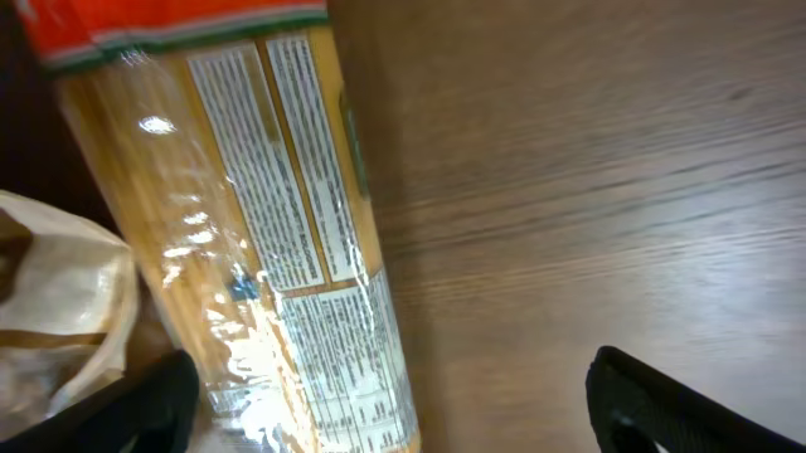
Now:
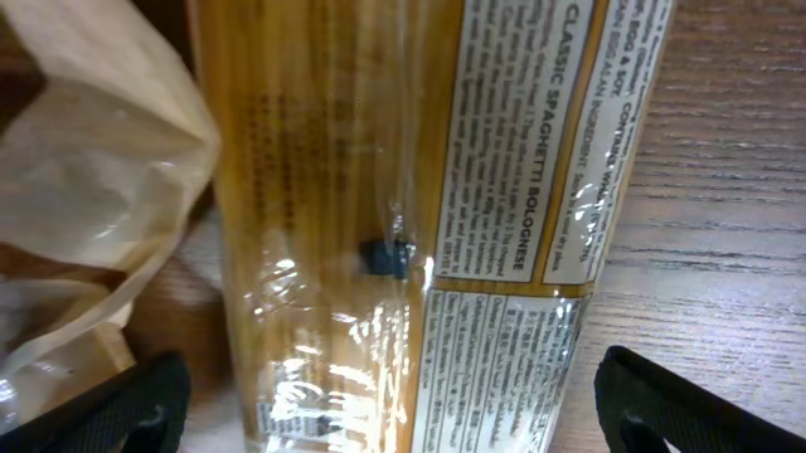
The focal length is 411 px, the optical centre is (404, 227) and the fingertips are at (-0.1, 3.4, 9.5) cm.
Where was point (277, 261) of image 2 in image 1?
[188, 304]
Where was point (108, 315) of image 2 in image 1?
[108, 362]
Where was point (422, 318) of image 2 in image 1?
[277, 317]
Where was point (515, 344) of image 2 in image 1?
[336, 320]
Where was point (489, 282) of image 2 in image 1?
[304, 289]
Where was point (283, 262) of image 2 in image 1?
[192, 304]
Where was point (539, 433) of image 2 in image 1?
[380, 370]
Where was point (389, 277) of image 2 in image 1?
[248, 299]
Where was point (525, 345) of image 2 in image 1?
[342, 319]
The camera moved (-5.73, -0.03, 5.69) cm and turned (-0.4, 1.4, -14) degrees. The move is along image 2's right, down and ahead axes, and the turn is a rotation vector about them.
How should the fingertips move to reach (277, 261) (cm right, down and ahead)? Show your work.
Match in image 1: (188, 304)
Lens distortion: small
With the camera's turn undone = (188, 304) rotated by (0.4, -1.4, 14) degrees = (163, 246)
Shift in x = 163 − 277 = -114 px
Pixels from centre = 163 − 404 = -241 px
Depth = (focal length × move right − pixels from centre × move ahead) ÷ shift = (411 × (-5.73) − (-241) × 5.69) ÷ (-114) = (-2355.03 − (-1371.29)) ÷ (-114) = -983.74 ÷ (-114) = 8.6 cm
Right of the camera = (x − centre x) × depth ÷ focal length = (277 − 404) × 8.6 ÷ 411 = -2.7 cm
Down from the camera = (y − centre y) × depth ÷ focal length = (261 − 227) × 8.6 ÷ 411 = 0.7 cm
From the fingertips = (right, down, depth) − fingertips = (-2.7, 0.7, 8.6) − (-0.1, 3.4, 9.5) = (-2.6, -2.7, -0.9) cm
Is that point where the fingertips would close? no
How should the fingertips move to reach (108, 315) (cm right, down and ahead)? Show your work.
Match in image 1: (108, 362)
Lens distortion: small, but the point shifts too little to triangulate reliably
Estimated depth ≈ 9.9 cm
Right of the camera = (x − centre x) × depth ÷ focal length = (108 − 404) × 9.9 ÷ 411 = -7.1 cm
Down from the camera = (y − centre y) × depth ÷ focal length = (315 − 227) × 9.9 ÷ 411 = 2.1 cm
From the fingertips = (right, down, depth) − fingertips = (-7.1, 2.1, 9.9) − (-0.1, 3.4, 9.5) = (-7.0, -1.3, 0.4) cm
Is that point where the fingertips would close? no
